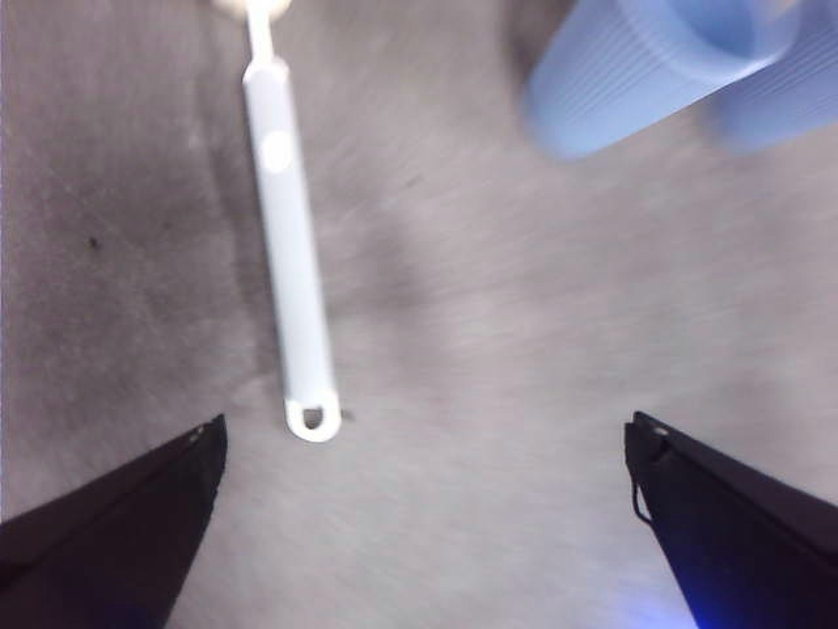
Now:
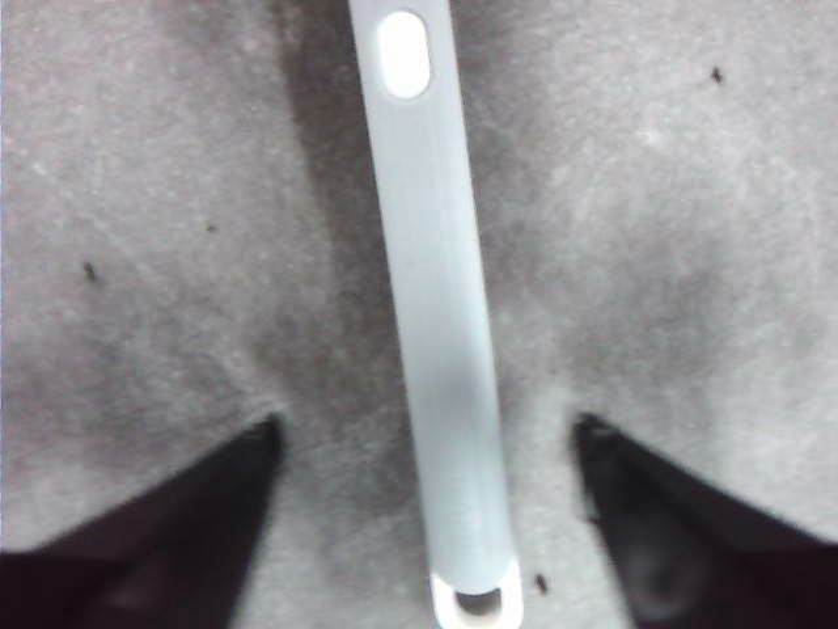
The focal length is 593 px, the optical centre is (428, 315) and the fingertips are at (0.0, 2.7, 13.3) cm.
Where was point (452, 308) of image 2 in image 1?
[300, 264]
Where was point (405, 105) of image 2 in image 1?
[276, 173]
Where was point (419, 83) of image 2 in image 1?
[283, 165]
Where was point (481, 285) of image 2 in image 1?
[311, 256]
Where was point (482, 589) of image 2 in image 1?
[315, 403]
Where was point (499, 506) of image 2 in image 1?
[324, 357]
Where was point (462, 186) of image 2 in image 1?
[303, 211]
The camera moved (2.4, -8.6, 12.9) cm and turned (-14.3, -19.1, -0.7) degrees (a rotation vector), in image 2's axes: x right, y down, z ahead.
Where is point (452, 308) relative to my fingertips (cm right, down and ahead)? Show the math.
Match in image 1: (300, 264)
Lens distortion: small
With the camera's turn undone = (300, 264) rotated by (14.3, 19.1, 0.7) degrees = (501, 109)
Parallax in y = 109 - 308 = -199 px
Pixels from centre = 109 - 315 = -206 px
Depth = (focal length × move down - pixels from centre × move ahead) / parallax = (593 × (-8.6) - (-206) × 12.9) / (-199) = (-5099.8 - (-2657.4)) / (-199) = -2442.4 / (-199) = 12.3 cm
Right of the camera = (x - centre x) × depth / focal length = (452 - 428) × 12.3 / 593 = 0.5 cm
Down from the camera = (y - centre y) × depth / focal length = (308 - 315) × 12.3 / 593 = -0.1 cm
Offset = (right, down, depth) - fingertips = (0.5, -0.1, 12.3) - (0.0, 2.7, 13.3) = (0.5, -2.8, -1.0) cm
Would the fingertips close on that exact spot? no
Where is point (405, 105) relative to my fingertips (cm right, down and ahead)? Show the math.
Match in image 1: (276, 173)
Lens distortion: small
With the camera's turn undone = (276, 173) rotated by (14.3, 19.1, 0.7) degrees = (476, 8)
Parallax in y = 8 - 105 = -97 px
Pixels from centre = 8 - 315 = -307 px
Depth = (focal length × move down - pixels from centre × move ahead) / parallax = (593 × (-8.6) - (-307) × 12.9) / (-97) = (-5099.8 - (-3960.3)) / (-97) = -1139.5 / (-97) = 11.7 cm
Right of the camera = (x - centre x) × depth / focal length = (405 - 428) × 11.7 / 593 = -0.5 cm
Down from the camera = (y - centre y) × depth / focal length = (105 - 315) × 11.7 / 593 = -4.1 cm
Offset = (right, down, depth) - fingertips = (-0.5, -4.1, 11.7) - (0.0, 2.7, 13.3) = (-0.5, -6.8, -1.6) cm
Would the fingertips close on that exact spot? no
